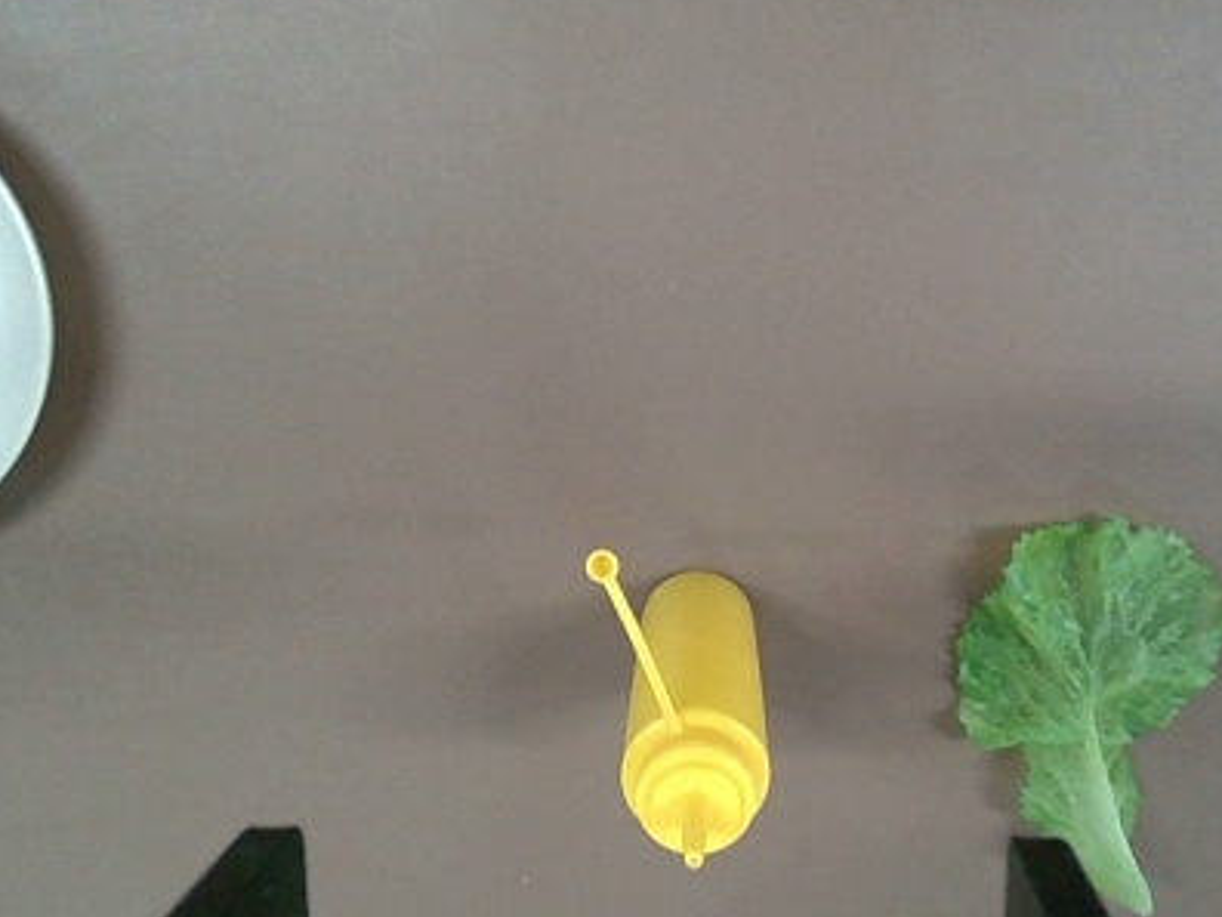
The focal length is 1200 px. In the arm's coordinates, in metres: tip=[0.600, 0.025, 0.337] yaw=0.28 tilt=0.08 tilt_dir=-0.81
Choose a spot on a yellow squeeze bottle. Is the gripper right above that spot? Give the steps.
Yellow squeeze bottle: at (692, 761)
Going straight down, the gripper lands at: (681, 423)
Offset right in the picture: about 0.003 m
Offset up in the picture: about -0.078 m
Picture right, in the arm's axes = (cos(yaw), sin(yaw)) = (cos(0.28), sin(0.28)) = (0.961, 0.276)
Picture up, in the arm's axes = (-sin(yaw), cos(yaw)) = (-0.276, 0.961)
Move = offset right * picture right + offset up * picture up = 0.003 * (0.961, 0.276) + (-0.078) * (-0.276, 0.961) = (0.024, -0.074) m
Target = tip + move = (0.600, 0.025) + (0.024, -0.074) = (0.624, -0.049) m
Length of the move = sqrt(0.024^2 + (-0.074)^2) = 0.078 m
Lined up (within 0.02 m)? 0.078 >= 0.02, so no
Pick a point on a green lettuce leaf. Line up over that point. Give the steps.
Green lettuce leaf: at (1103, 625)
Going straight down, the gripper lands at: (681, 423)
Offset right in the picture: about 0.176 m
Offset up in the picture: about -0.087 m
Picture right, in the arm's axes = (cos(yaw), sin(yaw)) = (cos(0.28), sin(0.28)) = (0.961, 0.276)
Picture up, in the arm's axes = (-sin(yaw), cos(yaw)) = (-0.276, 0.961)
Move = offset right * picture right + offset up * picture up = 0.176 * (0.961, 0.276) + (-0.087) * (-0.276, 0.961) = (0.193, -0.035) m
Target = tip + move = (0.600, 0.025) + (0.193, -0.035) = (0.793, -0.010) m
Length of the move = sqrt(0.193^2 + (-0.035)^2) = 0.196 m
Already lined up (within 0.02 m)? 0.196 >= 0.02, so no
